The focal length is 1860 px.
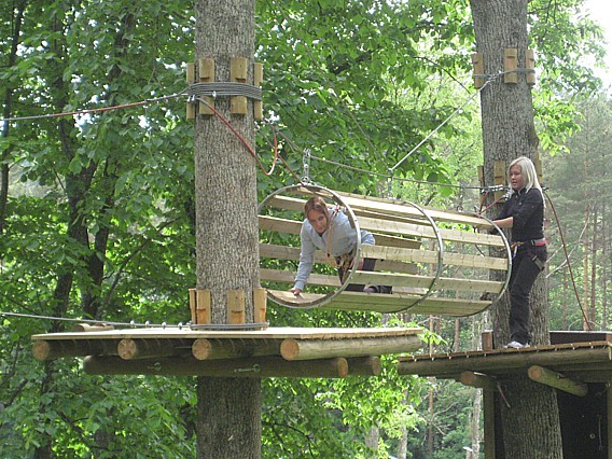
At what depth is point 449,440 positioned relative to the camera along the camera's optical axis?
235 feet

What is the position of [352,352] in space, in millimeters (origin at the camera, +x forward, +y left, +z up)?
(9591, -241, -635)

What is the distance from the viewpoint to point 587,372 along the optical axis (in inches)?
529

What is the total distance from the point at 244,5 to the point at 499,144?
3517 mm

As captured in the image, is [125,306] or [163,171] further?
[125,306]

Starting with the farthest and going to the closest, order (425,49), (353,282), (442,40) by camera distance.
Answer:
(425,49)
(442,40)
(353,282)

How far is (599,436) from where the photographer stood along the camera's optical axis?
14691mm

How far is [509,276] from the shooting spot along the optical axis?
1330 centimetres

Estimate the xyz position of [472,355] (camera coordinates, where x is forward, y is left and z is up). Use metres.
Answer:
(12.65, -1.13, -0.85)

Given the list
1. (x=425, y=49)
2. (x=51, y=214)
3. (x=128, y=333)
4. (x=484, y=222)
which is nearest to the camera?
(x=128, y=333)

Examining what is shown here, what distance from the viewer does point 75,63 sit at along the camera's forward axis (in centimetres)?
1535

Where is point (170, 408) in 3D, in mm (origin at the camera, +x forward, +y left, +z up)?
(17693, 1284, -1703)

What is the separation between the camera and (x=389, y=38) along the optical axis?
2109 cm

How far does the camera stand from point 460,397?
235ft

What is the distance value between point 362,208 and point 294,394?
937cm

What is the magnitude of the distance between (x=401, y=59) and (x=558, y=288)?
45961 millimetres

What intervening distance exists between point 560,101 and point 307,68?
9863 mm

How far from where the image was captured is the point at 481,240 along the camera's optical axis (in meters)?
12.8

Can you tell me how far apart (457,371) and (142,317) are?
20.1ft

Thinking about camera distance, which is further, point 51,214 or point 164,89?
point 51,214

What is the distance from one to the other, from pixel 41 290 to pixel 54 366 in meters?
0.69

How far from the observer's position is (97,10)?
1607 centimetres

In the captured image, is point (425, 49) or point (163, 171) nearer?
point (163, 171)
